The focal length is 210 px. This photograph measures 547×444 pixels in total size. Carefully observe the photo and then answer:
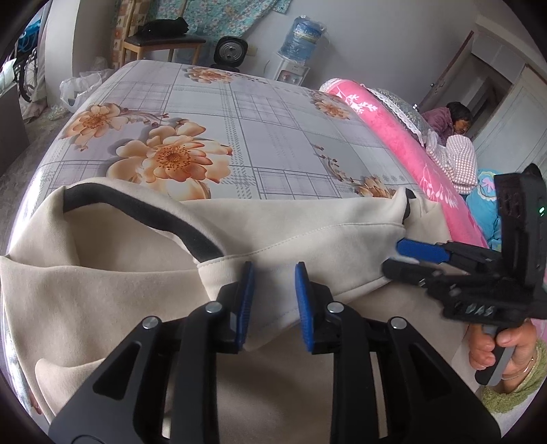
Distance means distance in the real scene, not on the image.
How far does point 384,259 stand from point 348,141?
25.5 centimetres

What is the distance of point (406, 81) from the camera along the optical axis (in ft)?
5.56

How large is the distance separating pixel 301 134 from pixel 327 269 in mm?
217

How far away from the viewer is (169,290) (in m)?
0.10

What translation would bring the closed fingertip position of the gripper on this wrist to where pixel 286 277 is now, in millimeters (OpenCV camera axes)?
(7, 1, -7)

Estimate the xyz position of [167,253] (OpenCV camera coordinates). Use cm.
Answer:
(-6.6, 2.2, 11.5)

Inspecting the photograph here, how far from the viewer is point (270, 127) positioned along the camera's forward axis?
0.877 feet

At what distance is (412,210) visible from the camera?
0.826 feet

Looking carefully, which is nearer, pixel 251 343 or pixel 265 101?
pixel 251 343

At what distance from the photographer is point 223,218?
0.14m

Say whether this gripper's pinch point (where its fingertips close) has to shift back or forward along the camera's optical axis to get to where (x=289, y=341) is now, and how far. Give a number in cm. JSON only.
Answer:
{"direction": "back", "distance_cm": 2.1}

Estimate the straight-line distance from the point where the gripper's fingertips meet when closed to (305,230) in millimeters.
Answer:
40

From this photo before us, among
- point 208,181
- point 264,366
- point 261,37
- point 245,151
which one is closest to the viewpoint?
point 264,366

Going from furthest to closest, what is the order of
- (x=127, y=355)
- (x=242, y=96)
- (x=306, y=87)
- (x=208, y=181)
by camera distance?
(x=306, y=87) > (x=242, y=96) > (x=208, y=181) > (x=127, y=355)

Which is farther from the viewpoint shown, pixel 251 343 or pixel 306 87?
pixel 306 87

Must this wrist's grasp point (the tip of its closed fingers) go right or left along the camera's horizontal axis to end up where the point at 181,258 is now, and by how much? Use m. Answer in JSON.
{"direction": "left", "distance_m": 0.057}

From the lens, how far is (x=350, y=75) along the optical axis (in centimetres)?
166.2

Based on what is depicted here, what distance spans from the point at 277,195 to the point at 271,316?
0.12 meters

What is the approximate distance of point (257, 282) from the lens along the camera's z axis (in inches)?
4.62

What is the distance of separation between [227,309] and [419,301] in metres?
0.19

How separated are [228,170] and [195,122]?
0.292 ft

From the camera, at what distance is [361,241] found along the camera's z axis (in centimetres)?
15.3

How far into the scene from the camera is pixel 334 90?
61.9cm

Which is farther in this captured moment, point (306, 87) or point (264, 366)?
point (306, 87)

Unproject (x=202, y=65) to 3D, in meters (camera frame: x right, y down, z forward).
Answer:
(-0.556, -1.175, 1.234)

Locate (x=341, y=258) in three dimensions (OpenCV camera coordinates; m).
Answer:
(0.046, 0.028, 0.141)

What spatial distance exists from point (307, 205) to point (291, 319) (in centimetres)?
9.2
